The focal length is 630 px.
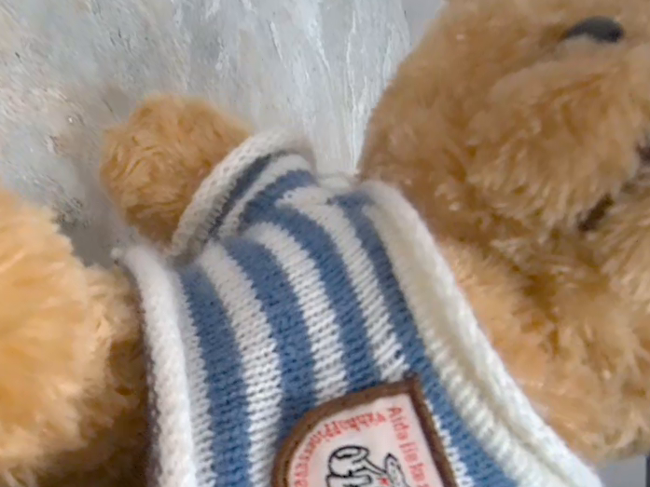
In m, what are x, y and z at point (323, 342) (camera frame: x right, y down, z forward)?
(0.000, 0.015, 0.104)

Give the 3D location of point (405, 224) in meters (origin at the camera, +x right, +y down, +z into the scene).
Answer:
(0.013, -0.002, 0.125)

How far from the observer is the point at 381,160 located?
0.168m

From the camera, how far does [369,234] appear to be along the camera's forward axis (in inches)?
4.92

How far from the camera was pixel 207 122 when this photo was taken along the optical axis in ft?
0.567

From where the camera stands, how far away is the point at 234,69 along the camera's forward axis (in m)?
0.351

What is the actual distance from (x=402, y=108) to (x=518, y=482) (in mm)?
91

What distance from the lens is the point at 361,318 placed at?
4.31 inches

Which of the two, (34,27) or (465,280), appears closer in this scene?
(465,280)

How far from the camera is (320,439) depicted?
9.5cm

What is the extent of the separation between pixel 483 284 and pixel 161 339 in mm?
69

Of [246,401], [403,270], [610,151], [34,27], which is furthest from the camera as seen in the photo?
[34,27]

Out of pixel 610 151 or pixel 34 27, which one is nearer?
pixel 610 151

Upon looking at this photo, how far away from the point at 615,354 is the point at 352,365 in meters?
0.062

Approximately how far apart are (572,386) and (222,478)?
0.079 m

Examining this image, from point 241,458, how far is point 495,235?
2.97 inches

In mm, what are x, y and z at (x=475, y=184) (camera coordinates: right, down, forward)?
(27, -9, 145)

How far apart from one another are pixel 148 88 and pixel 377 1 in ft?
1.386

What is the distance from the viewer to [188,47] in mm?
312

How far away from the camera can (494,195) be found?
142 mm

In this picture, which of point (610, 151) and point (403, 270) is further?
point (610, 151)

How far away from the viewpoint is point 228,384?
0.095 m

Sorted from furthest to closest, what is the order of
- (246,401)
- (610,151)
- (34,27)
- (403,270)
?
(34,27) → (610,151) → (403,270) → (246,401)
